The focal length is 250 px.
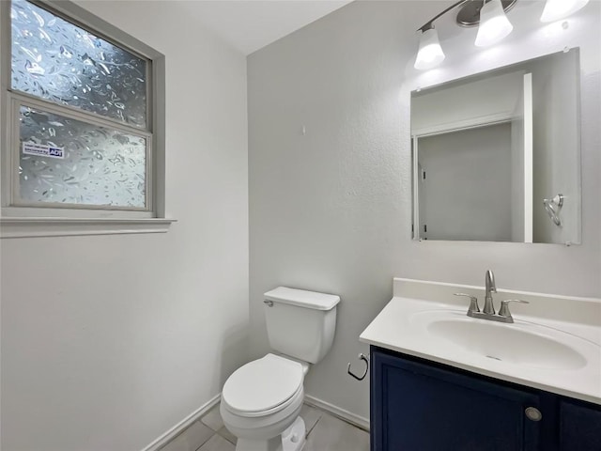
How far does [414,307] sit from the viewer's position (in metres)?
1.15

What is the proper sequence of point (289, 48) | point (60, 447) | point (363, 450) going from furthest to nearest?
point (289, 48), point (363, 450), point (60, 447)

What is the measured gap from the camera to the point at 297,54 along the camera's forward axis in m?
1.64

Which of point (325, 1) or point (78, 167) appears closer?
point (78, 167)

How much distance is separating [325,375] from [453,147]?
1466 millimetres

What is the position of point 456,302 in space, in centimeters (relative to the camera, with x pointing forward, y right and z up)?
(116, 71, -35)

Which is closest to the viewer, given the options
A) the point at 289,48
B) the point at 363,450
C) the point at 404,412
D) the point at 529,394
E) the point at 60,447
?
the point at 529,394

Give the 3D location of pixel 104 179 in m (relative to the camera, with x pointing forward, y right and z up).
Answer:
(1.22, -0.95, 0.22)

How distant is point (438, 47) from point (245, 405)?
70.6 inches

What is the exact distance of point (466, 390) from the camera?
74 centimetres

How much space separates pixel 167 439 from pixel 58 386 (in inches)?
26.1

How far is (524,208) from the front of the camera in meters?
1.06

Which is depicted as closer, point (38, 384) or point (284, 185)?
point (38, 384)

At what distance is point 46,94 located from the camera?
3.44 feet

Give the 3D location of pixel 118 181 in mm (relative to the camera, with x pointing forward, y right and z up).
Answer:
(1280, -917, 220)

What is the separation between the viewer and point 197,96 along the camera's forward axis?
154 centimetres

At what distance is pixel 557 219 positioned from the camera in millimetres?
1007

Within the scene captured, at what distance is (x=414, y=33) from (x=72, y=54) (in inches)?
63.0

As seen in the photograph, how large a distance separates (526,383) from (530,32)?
130 cm

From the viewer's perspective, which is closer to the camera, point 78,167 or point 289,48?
point 78,167

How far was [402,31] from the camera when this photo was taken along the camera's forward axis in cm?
129

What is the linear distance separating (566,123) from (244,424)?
1761 millimetres

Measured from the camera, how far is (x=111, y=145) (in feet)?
4.10
